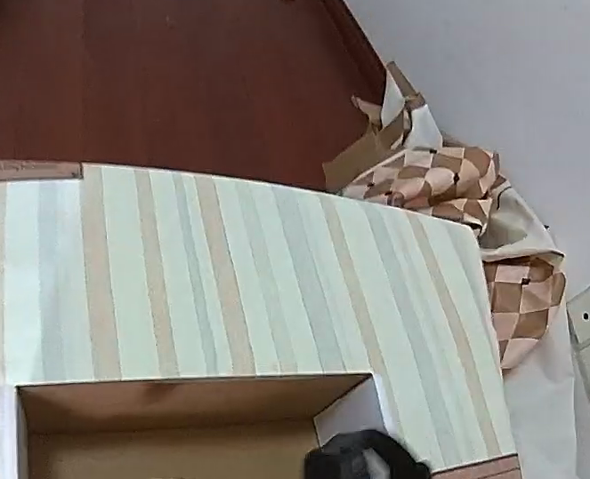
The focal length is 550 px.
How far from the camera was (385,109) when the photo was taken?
39.00 inches

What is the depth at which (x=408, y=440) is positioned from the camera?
33.7 cm

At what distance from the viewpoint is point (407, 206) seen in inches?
31.99

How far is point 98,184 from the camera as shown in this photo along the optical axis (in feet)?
1.181

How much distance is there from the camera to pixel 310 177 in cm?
115.4

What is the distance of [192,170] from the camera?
3.395 ft

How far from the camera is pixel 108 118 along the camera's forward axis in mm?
1037

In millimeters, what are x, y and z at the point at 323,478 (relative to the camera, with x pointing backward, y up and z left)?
(-174, -81, -11)

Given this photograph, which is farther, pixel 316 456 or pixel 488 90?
pixel 488 90

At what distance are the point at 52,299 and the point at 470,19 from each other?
109.6cm

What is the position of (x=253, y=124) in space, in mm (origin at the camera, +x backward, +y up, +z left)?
(-1183, 254, 85)

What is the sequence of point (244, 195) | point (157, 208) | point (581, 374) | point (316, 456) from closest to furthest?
point (316, 456), point (157, 208), point (244, 195), point (581, 374)

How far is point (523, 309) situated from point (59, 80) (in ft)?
3.228

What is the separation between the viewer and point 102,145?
0.988 metres

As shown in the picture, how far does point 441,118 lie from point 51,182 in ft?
3.303

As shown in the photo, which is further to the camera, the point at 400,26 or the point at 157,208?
the point at 400,26

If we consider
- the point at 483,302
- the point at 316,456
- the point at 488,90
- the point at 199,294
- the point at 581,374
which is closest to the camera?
the point at 316,456

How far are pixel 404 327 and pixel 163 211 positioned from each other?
0.191m

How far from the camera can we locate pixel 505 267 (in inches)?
32.03

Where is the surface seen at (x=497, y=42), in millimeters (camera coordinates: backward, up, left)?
(-1027, 423, -420)

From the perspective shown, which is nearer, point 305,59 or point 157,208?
point 157,208

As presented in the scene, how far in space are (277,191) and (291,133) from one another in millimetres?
822

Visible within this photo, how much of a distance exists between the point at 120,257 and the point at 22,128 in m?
0.768
